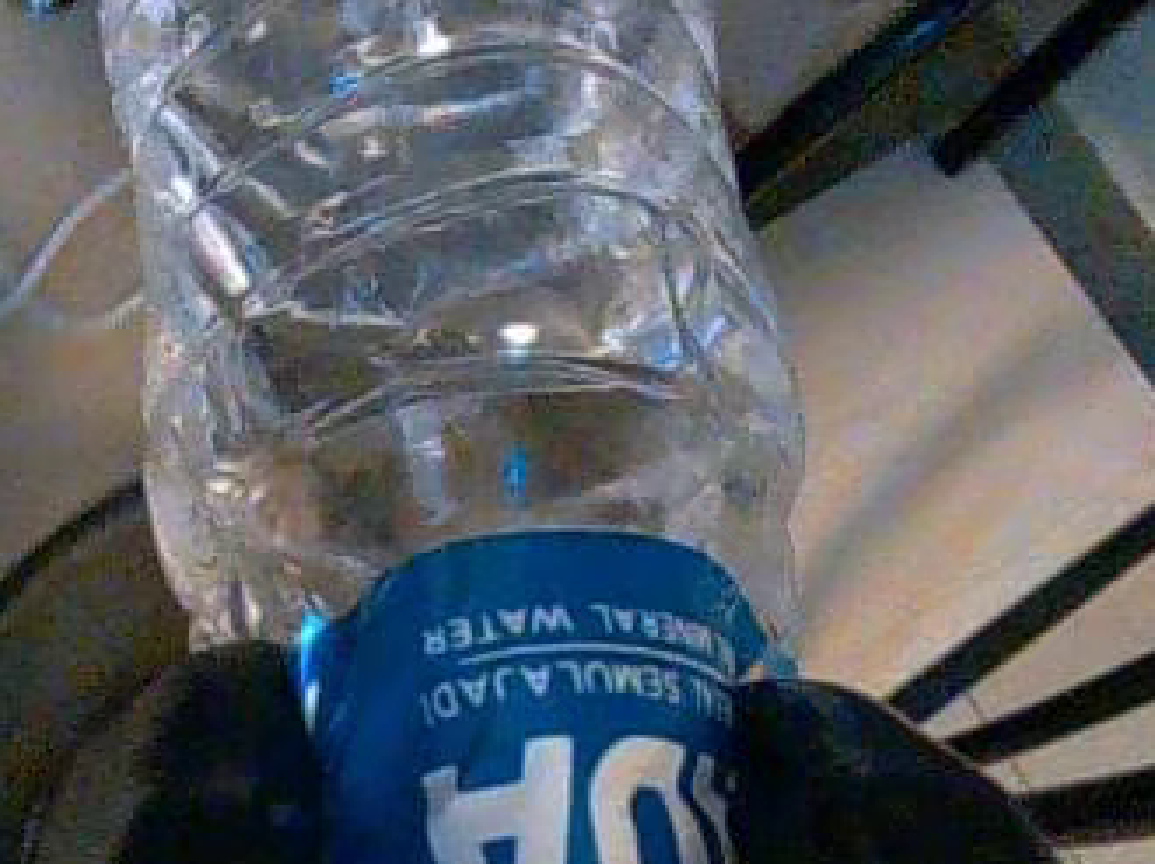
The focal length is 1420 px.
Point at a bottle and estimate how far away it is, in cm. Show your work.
Location: (477, 432)
Edges: (201, 636), (790, 577)
Apparent size = sqrt((790 - 201)^2 + (636 - 577)^2) = 592 px
Actual size ≈ 4.8 cm
Distance from the camera = focal length * actual size / apparent size = 1420 * 4.8 / 592 = 11.5 cm
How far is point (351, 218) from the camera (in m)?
0.117
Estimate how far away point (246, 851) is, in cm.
7.2
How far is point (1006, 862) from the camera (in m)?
0.070
